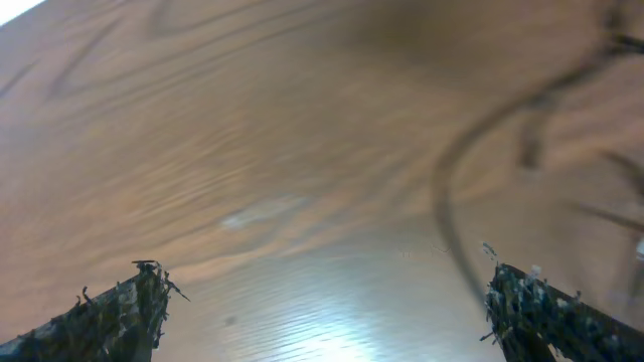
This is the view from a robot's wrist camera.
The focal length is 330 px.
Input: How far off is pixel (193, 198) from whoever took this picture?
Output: Roughly 0.316 m
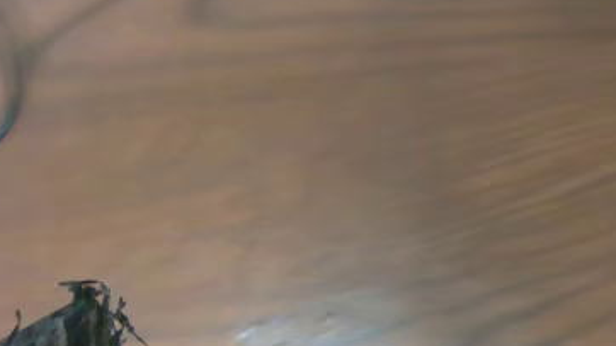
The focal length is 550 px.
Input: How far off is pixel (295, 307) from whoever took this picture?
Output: Roughly 0.345 m
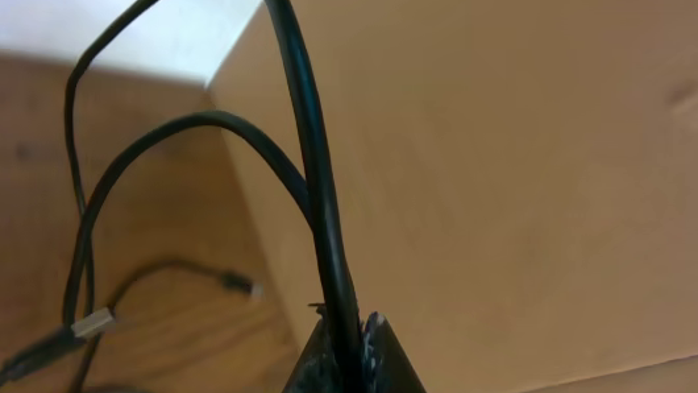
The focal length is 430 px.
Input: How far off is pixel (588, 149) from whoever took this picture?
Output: Roughly 0.242 m
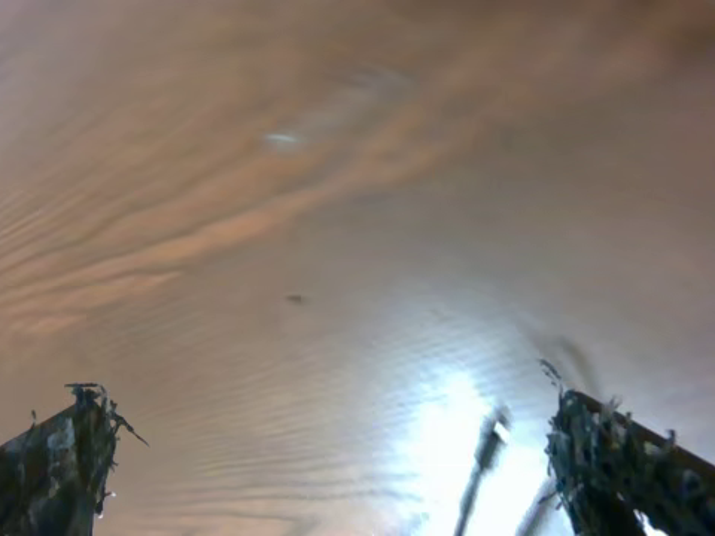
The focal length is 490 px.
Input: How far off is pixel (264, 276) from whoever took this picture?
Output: Roughly 0.288 m
